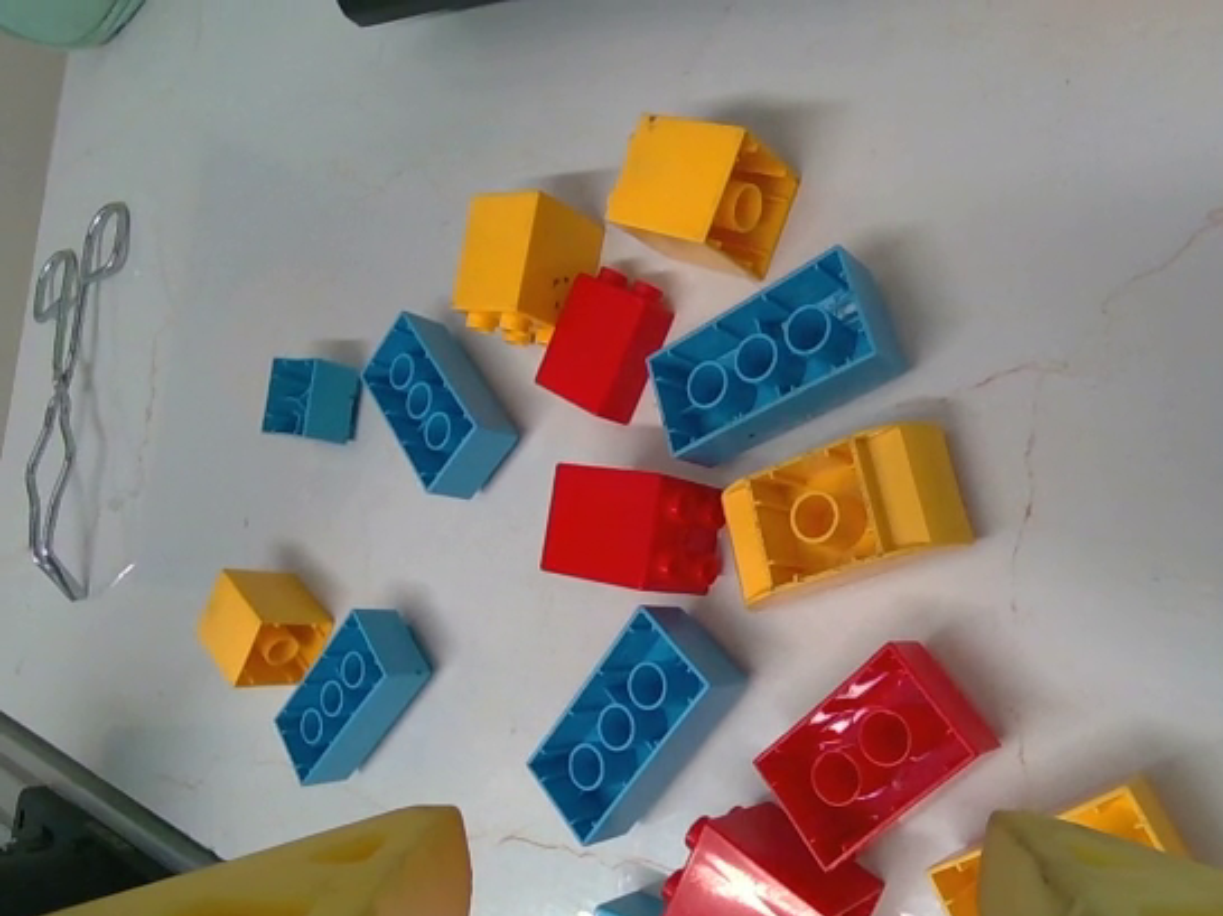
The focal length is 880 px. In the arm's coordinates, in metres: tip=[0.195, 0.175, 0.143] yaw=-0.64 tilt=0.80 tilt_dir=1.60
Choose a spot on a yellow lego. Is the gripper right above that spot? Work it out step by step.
Yellow lego: pixel (704, 191)
Spot straight below the gripper: (1031, 747)
Gap right in the image ≈ -0.070 m
Gap up in the image ≈ 0.144 m
Image right, in the arm's axes = (cos(yaw), sin(yaw)) = (cos(-0.64), sin(-0.64)) = (0.802, -0.597)
Image up, in the arm's axes = (-sin(yaw), cos(yaw)) = (0.597, 0.802)
Move = gap right × image right + gap up × image up = -0.070 × (0.802, -0.597) + 0.144 × (0.597, 0.802) = (0.030, 0.157) m
Goal = tip + move = (0.195, 0.175) + (0.030, 0.157) = (0.225, 0.332) m
Length of the move = √(0.030² + 0.157²) = 0.160 m
Lined up (within 0.02 m)? 0.160 ≥ 0.02, so no
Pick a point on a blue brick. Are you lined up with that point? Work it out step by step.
Blue brick: pixel (664, 684)
Spot straight below the gripper: (1031, 747)
Gap right in the image ≈ -0.090 m
Gap up in the image ≈ 0.013 m
Image right, in the arm's axes = (cos(yaw), sin(yaw)) = (cos(-0.64), sin(-0.64)) = (0.802, -0.597)
Image up, in the arm's axes = (-sin(yaw), cos(yaw)) = (0.597, 0.802)
Move = gap right × image right + gap up × image up = -0.090 × (0.802, -0.597) + 0.013 × (0.597, 0.802) = (-0.064, 0.064) m
Goal = tip + move = (0.195, 0.175) + (-0.064, 0.064) = (0.131, 0.239) m
Length of the move = √((-0.064)² + 0.064²) = 0.091 m
Lined up (within 0.02 m)? 0.091 ≥ 0.02, so no
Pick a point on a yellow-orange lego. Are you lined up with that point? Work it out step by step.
Yellow-orange lego: pixel (265, 628)
Spot straight below the gripper: (1031, 747)
Gap right in the image ≈ -0.281 m
Gap up in the image ≈ 0.030 m
Image right, in the arm's axes = (cos(yaw), sin(yaw)) = (cos(-0.64), sin(-0.64)) = (0.802, -0.597)
Image up, in the arm's axes = (-sin(yaw), cos(yaw)) = (0.597, 0.802)
Move = gap right × image right + gap up × image up = -0.281 × (0.802, -0.597) + 0.030 × (0.597, 0.802) = (-0.207, 0.192) m
Goal = tip + move = (0.195, 0.175) + (-0.207, 0.192) = (-0.012, 0.367) m
Length of the move = √((-0.207)² + 0.192²) = 0.282 m
Lined up (within 0.02 m)? 0.282 ≥ 0.02, so no
